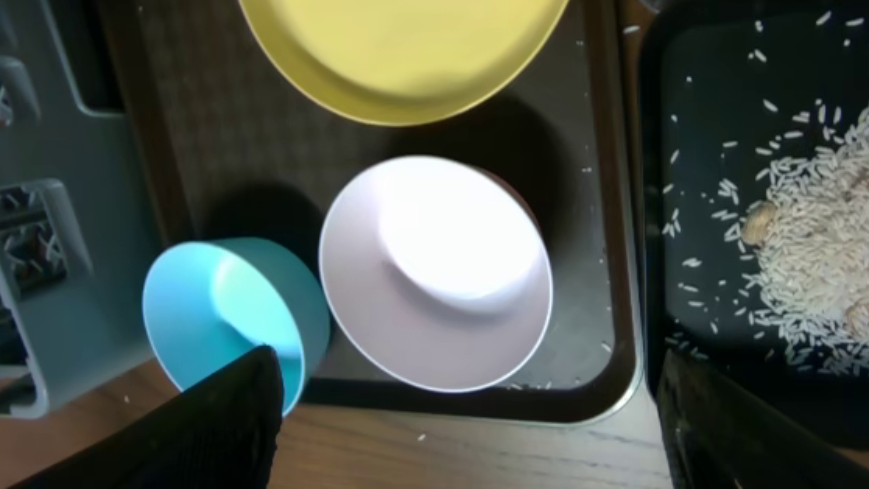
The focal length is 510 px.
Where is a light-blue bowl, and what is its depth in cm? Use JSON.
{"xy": [221, 310], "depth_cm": 35.2}
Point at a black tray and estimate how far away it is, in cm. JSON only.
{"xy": [701, 162], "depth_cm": 23.3}
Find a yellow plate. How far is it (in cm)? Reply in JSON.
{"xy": [408, 7], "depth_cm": 25.7}
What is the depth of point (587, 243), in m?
0.260
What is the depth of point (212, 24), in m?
0.300
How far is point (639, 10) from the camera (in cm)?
22.4
